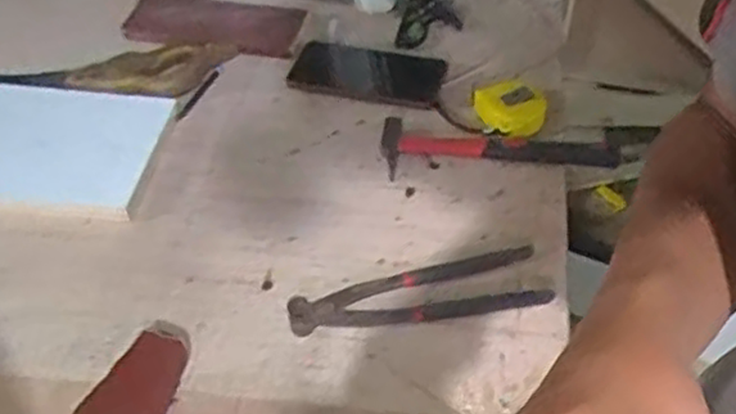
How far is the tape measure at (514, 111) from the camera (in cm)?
79.7
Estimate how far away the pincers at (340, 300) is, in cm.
66.2
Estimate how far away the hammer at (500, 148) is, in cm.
77.3
